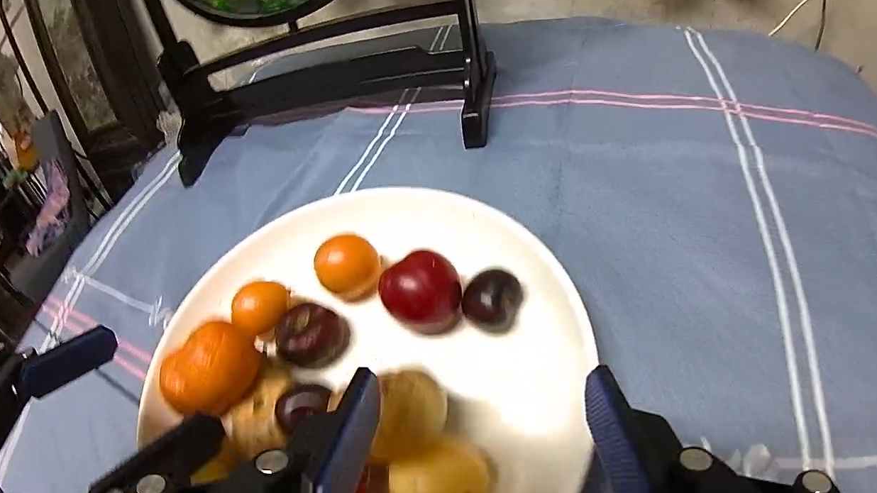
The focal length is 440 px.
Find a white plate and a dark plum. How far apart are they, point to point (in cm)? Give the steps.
White plate: at (562, 299), depth ≈ 19.7 cm
Dark plum: at (491, 296), depth ≈ 21.0 cm
Offset across the image ≈ 3.2 cm
Depth offset = 21.0 - 19.7 = 1.3 cm
Total distance = √(offset across the image² + depth offset²) = √(3.2² + 1.3²) = 3.5 cm
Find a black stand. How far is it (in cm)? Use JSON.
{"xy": [349, 71], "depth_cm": 38.5}
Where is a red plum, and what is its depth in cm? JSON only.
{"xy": [420, 289], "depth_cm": 20.7}
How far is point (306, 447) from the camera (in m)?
0.081
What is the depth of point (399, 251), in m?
0.260
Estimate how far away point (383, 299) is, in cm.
21.6
